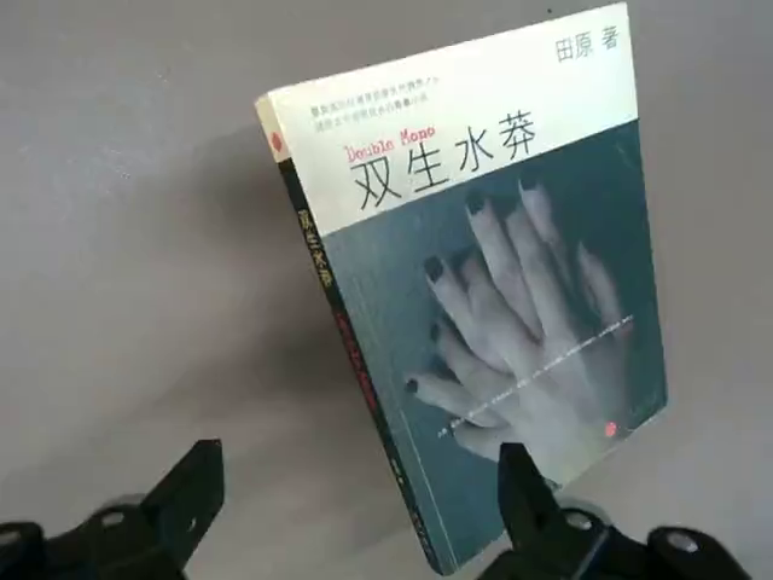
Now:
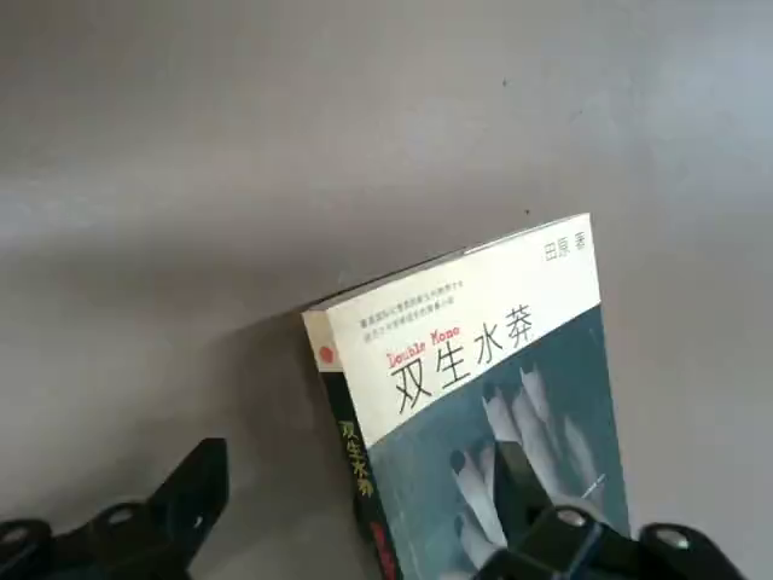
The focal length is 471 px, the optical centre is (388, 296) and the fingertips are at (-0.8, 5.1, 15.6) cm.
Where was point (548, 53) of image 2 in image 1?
out of view
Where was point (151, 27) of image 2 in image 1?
out of view
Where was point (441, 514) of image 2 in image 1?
[413, 316]
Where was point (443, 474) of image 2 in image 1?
[416, 278]
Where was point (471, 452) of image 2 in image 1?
[451, 262]
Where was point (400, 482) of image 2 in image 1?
[361, 276]
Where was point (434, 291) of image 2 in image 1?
[402, 86]
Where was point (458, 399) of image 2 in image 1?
[435, 205]
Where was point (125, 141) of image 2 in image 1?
out of view
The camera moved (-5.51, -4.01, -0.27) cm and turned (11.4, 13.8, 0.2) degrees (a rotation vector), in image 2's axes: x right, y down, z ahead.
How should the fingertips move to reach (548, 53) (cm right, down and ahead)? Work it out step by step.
In image 1: out of view, so can't triangulate
Depth by eye ≈ 24.3 cm
Right of the camera ≈ 8.4 cm
Down from the camera ≈ -12.7 cm
From the fingertips = (right, down, depth) - fingertips = (8.4, -12.7, 24.3) - (-0.8, 5.1, 15.6) = (9.2, -17.8, 8.7) cm
Between the fingers? no
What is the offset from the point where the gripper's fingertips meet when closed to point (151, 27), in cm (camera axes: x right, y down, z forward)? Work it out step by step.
In image 1: out of view, so can't triangulate
Depth by eye ≈ 15.2 cm
Right of the camera ≈ -7.8 cm
Down from the camera ≈ -8.8 cm
From the fingertips = (right, down, depth) - fingertips = (-7.8, -8.8, 15.2) - (-0.8, 5.1, 15.6) = (-7.0, -13.9, -0.4) cm
Between the fingers? no
